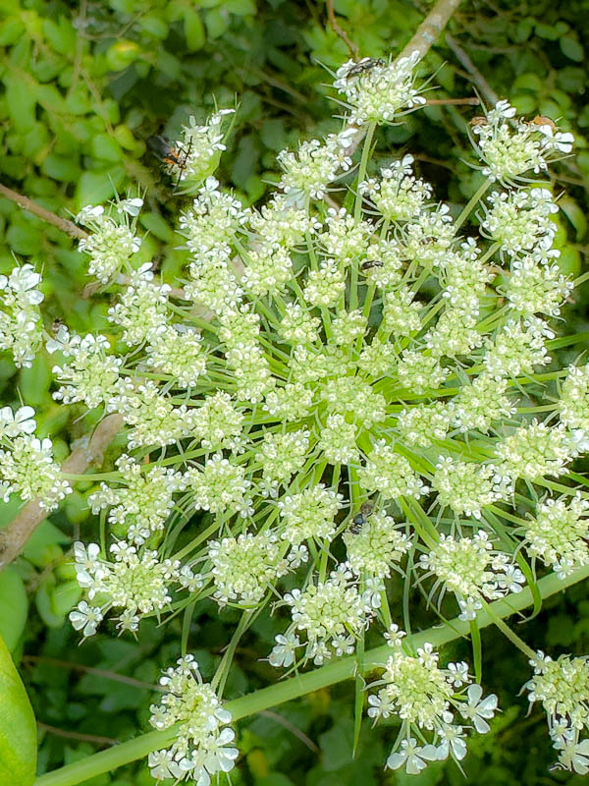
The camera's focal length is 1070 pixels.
How far into the scene is the brown twig seen at [92, 671], counting from the camera? In mm, please.
about 177 millimetres
The bare branch seen at [76, 735] is how far from the camera? In mm, please.
about 175 millimetres
Estimate the camera's range to the queen anne's lace flower seen at [470, 567]. In mm, please.
about 148 millimetres
